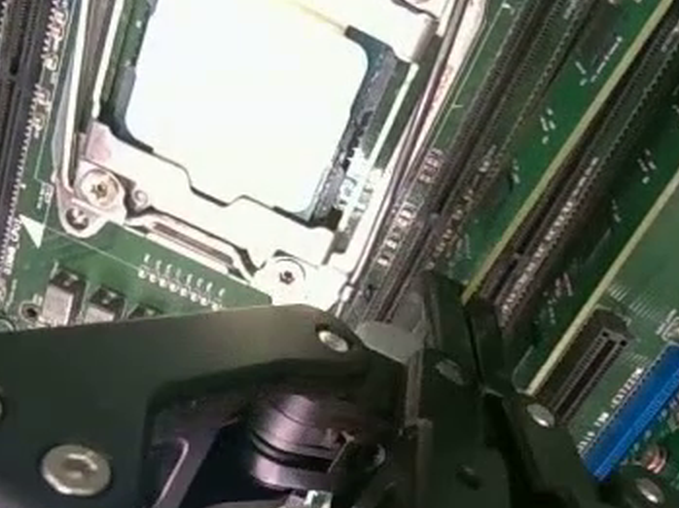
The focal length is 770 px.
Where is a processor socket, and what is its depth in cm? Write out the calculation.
Position in the image: (290, 36)
Endpoints: (111, 28), (435, 114)
Span in pixels = sqrt((435 - 111)^2 + (114 - 28)^2) = 335 px
Physical span ≈ 6.8 cm
Depth = focal length * physical span / span in pixels = 770 * 6.8 / 335 = 15.6 cm
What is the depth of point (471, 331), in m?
0.145
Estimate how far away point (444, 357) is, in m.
0.131
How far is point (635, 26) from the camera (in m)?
0.140
